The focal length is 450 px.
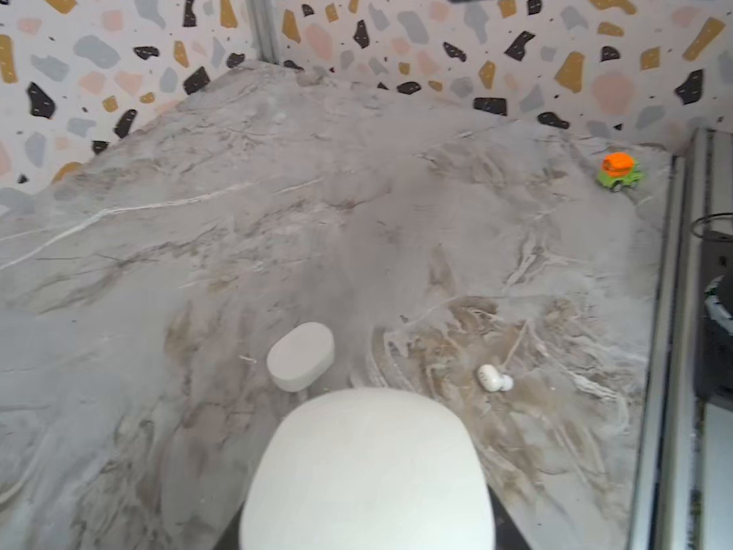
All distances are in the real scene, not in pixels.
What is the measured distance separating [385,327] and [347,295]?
52 millimetres

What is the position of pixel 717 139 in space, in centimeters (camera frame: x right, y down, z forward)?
(46.6, -16.9, 58.5)

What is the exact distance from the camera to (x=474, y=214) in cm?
51.2

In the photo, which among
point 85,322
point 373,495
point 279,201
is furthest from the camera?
point 279,201

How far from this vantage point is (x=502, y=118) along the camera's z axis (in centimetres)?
64.8

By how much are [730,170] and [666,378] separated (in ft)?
1.070

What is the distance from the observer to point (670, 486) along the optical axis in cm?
31.9

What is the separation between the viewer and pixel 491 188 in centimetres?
54.0

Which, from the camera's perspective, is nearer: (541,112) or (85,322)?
(85,322)

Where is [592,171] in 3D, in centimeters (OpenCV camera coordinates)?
(28.6, -12.3, 56.0)

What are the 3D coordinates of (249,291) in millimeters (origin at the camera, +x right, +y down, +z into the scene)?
(-118, 15, 448)

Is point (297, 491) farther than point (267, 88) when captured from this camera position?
No

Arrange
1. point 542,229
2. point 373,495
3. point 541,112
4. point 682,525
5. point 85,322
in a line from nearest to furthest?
point 373,495
point 682,525
point 85,322
point 542,229
point 541,112

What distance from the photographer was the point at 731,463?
1.076 feet

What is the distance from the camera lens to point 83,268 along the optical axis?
478mm

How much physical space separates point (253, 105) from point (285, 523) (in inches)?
28.18

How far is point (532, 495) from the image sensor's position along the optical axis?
31.6 cm

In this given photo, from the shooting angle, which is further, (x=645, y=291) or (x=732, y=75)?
(x=732, y=75)

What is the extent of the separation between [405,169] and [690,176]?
1.144 ft

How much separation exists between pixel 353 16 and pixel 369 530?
81.6 cm

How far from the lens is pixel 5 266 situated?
0.484 metres

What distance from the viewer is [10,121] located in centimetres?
53.8

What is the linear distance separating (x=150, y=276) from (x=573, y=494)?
0.426 m
